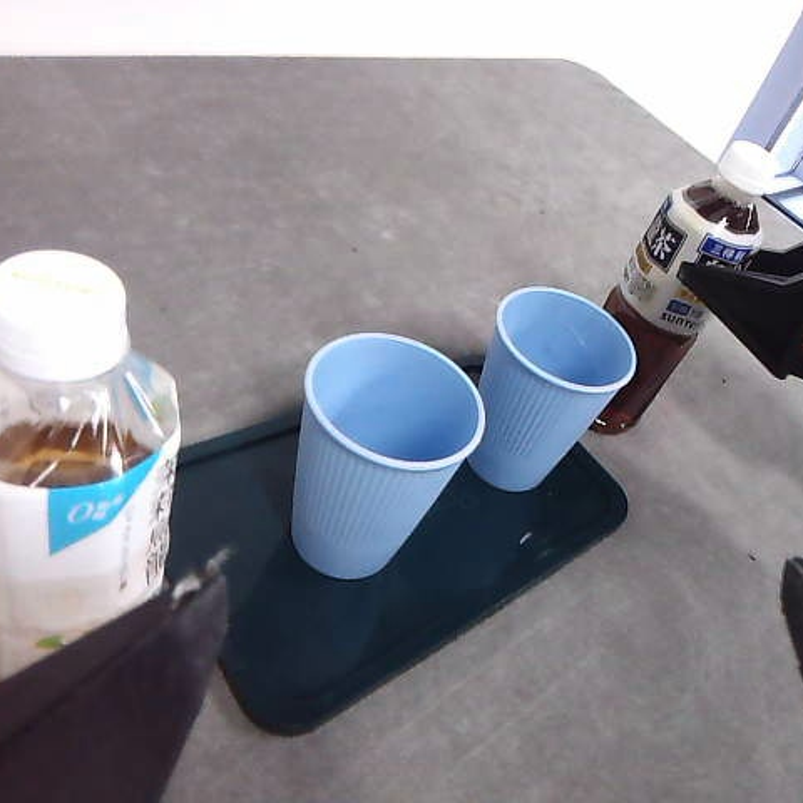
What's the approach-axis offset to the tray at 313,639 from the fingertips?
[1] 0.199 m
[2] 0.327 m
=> 1
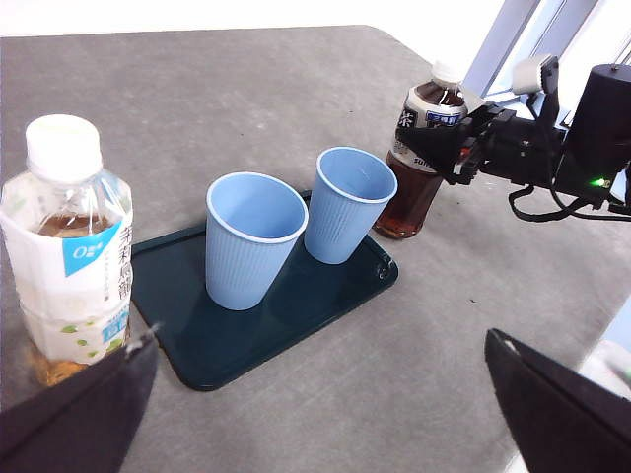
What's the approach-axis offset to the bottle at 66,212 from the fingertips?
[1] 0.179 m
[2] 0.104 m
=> 2
